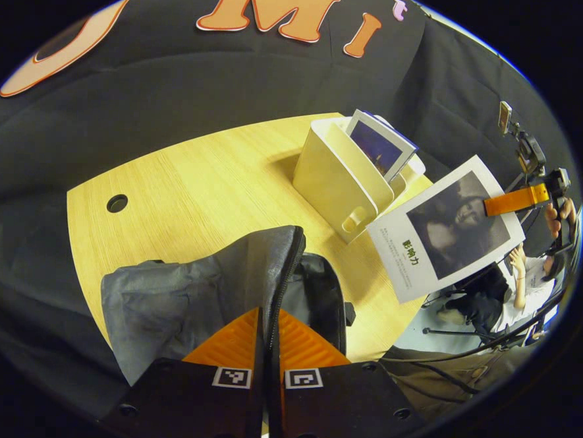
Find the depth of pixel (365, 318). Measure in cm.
Pixel (365, 318) sits about 37.8 centimetres away.
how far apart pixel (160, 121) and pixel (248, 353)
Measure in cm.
About 55.1 centimetres apart.
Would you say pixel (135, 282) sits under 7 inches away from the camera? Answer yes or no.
No
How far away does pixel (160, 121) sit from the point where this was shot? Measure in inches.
About 15.3 inches.
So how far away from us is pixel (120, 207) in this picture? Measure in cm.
35.6 centimetres, roughly.
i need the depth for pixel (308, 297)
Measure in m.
0.346 metres, roughly.
